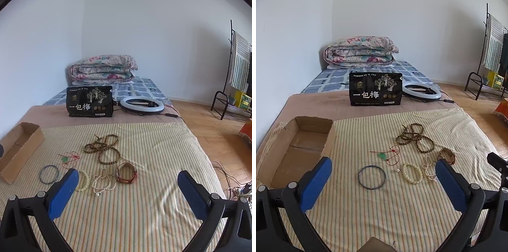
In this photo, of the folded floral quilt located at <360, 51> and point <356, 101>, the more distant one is the folded floral quilt located at <360, 51>.
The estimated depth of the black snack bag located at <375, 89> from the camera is 538 mm.
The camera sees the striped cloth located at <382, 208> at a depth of 242 mm.
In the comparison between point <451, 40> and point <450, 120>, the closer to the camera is point <450, 120>.
